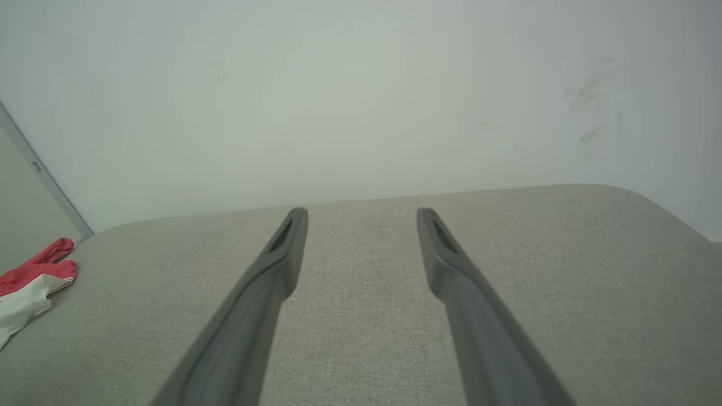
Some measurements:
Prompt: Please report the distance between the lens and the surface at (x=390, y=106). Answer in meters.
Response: Approximately 0.577 m.

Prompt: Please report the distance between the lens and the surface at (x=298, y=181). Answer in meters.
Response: Approximately 0.697 m.

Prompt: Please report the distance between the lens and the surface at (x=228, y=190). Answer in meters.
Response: Approximately 0.744 m.

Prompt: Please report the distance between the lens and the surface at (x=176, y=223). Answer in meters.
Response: Approximately 0.580 m.

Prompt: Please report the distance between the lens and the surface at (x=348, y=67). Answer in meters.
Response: Approximately 0.553 m.

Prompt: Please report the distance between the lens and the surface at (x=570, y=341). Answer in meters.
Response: Approximately 0.226 m.

